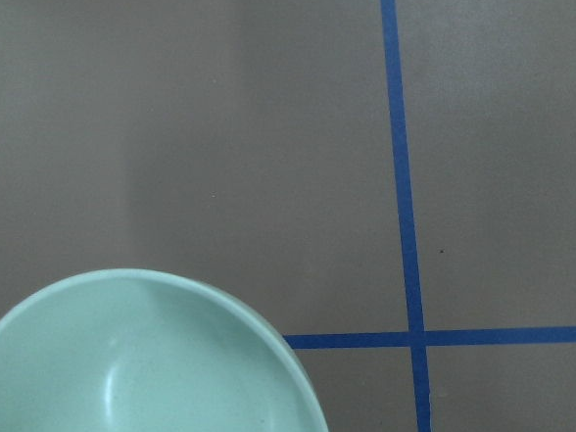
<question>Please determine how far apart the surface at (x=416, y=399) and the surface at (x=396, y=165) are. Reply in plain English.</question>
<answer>My estimate is 160 mm.</answer>
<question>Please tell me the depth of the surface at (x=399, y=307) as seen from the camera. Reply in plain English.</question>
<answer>About 310 mm from the camera.</answer>
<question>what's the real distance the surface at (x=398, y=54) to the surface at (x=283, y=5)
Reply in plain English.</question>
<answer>Somewhere around 96 mm.</answer>
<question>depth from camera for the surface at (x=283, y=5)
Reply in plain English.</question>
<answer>Maybe 345 mm.</answer>
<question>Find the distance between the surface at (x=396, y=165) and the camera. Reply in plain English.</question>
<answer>315 mm from the camera.</answer>
